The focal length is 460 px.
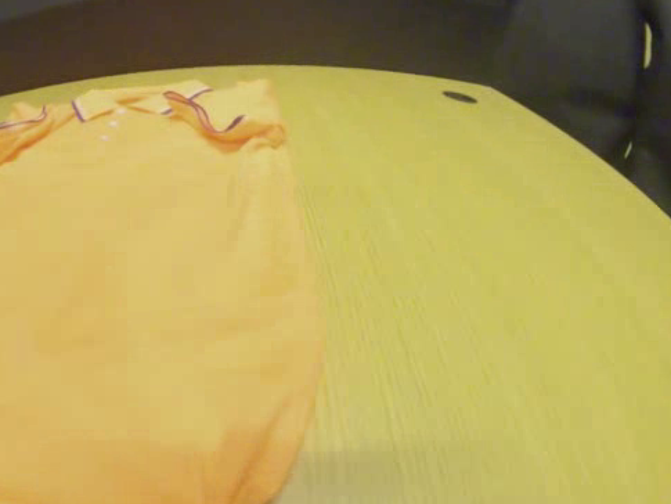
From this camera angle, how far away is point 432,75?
70.2cm

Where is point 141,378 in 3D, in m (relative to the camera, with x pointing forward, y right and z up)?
(0.162, -0.079, -0.058)

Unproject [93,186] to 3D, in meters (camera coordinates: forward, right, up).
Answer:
(0.285, -0.170, 0.062)

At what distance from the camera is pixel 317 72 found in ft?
2.047

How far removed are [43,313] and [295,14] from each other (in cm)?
62.4

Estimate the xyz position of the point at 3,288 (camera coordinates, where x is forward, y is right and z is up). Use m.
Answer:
(0.189, -0.177, -0.014)

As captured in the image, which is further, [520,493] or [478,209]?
[478,209]

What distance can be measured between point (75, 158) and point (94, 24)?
0.407 m

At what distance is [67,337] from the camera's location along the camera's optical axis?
0.566ft

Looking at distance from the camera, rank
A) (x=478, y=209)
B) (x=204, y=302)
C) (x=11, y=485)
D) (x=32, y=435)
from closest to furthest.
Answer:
(x=11, y=485) → (x=32, y=435) → (x=204, y=302) → (x=478, y=209)

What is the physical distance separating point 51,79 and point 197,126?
43.7 centimetres

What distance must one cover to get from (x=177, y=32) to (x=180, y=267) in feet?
1.829

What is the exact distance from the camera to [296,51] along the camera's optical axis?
643mm

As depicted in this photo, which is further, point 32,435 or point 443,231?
point 443,231

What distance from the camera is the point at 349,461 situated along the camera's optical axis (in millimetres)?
148

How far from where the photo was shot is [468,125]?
0.490 m

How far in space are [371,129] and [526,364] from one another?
0.995 ft

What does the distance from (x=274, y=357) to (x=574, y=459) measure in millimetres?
151

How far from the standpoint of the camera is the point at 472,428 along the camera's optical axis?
168 millimetres

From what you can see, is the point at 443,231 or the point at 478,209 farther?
the point at 478,209

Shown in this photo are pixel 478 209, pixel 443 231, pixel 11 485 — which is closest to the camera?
pixel 11 485

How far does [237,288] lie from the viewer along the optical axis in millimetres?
216

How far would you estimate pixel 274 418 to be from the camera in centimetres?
15.8
